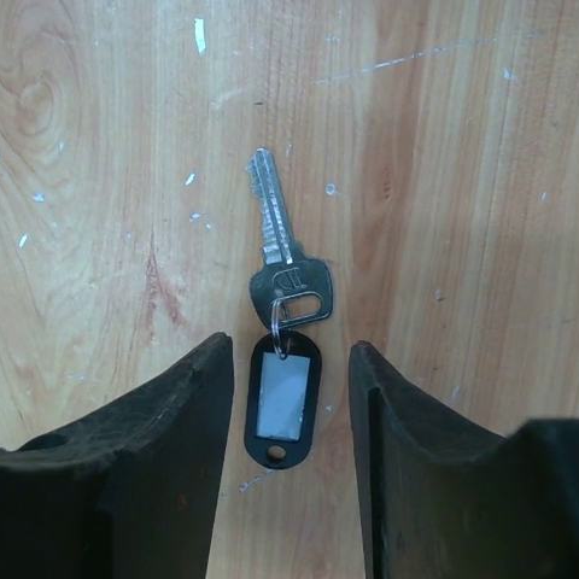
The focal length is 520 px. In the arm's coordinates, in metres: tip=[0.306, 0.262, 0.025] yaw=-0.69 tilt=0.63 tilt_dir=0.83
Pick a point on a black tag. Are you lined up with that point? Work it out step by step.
Black tag: at (281, 403)
Going straight down, the gripper lands at: (289, 337)
Error right in the picture: about -0.004 m
Error up in the picture: about -0.022 m
Picture right, in the arm's axes = (cos(yaw), sin(yaw)) = (cos(-0.69), sin(-0.69)) = (0.771, -0.637)
Picture up, in the arm's axes = (-sin(yaw), cos(yaw)) = (0.637, 0.771)
Move = error right * picture right + error up * picture up = -0.004 * (0.771, -0.637) + (-0.022) * (0.637, 0.771) = (-0.017, -0.014) m
New position = tip + move = (0.306, 0.262) + (-0.017, -0.014) = (0.289, 0.248) m
Distance to move = sqrt((-0.017)^2 + (-0.014)^2) = 0.022 m
Lined up (within 0.02 m)? 0.022 >= 0.02, so no
